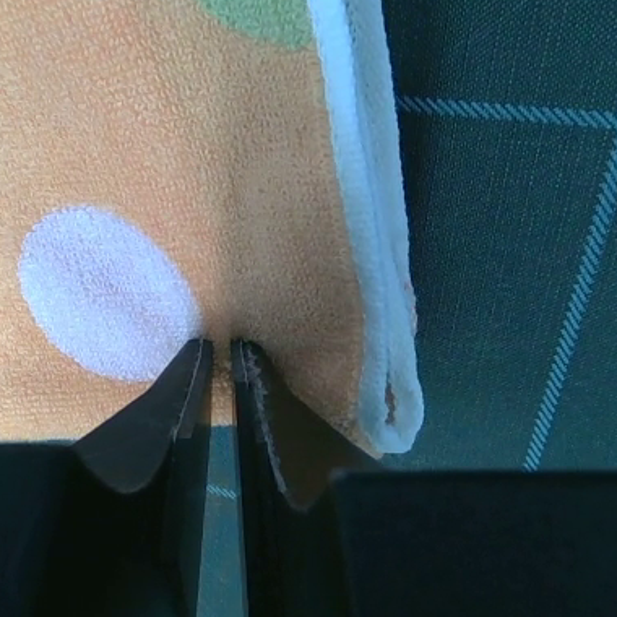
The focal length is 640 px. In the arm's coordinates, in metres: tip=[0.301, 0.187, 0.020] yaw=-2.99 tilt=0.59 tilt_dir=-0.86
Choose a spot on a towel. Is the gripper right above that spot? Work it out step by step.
Towel: at (36, 138)
Spot straight below the gripper: (219, 360)
Gap right in the image ≈ -0.039 m
Gap up in the image ≈ 0.050 m
Image right, in the arm's axes = (cos(yaw), sin(yaw)) = (cos(-2.99), sin(-2.99)) = (-0.989, -0.151)
Image up, in the arm's axes = (-sin(yaw), cos(yaw)) = (0.151, -0.989)
Move = gap right * image right + gap up * image up = -0.039 * (-0.989, -0.151) + 0.050 * (0.151, -0.989) = (0.046, -0.044) m
Target = tip + move = (0.301, 0.187) + (0.046, -0.044) = (0.347, 0.143) m
Length of the move = sqrt(0.046^2 + (-0.044)^2) = 0.064 m
Lined up (within 0.02 m)? 0.064 >= 0.02, so no
